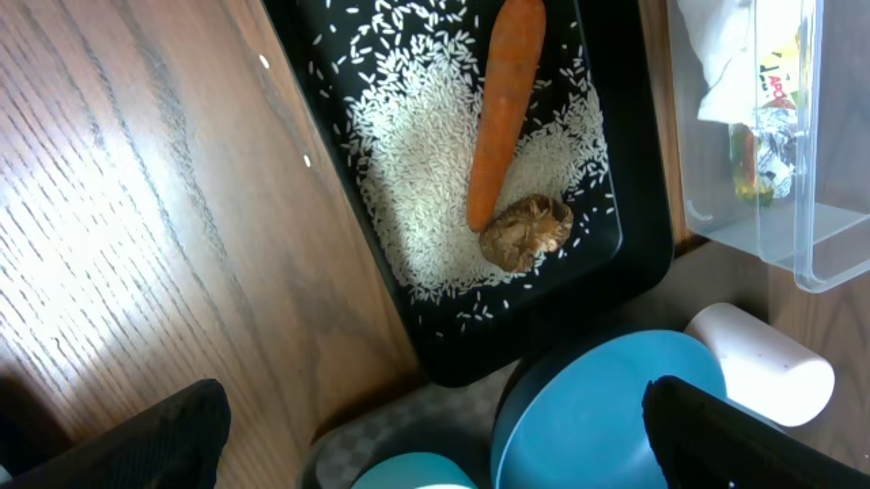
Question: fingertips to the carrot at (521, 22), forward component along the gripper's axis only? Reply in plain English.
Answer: Roughly 0.191 m.

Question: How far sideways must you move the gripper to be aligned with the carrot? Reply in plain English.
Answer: Probably 0.044 m right.

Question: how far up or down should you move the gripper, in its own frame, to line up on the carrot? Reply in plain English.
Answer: 0.076 m up.

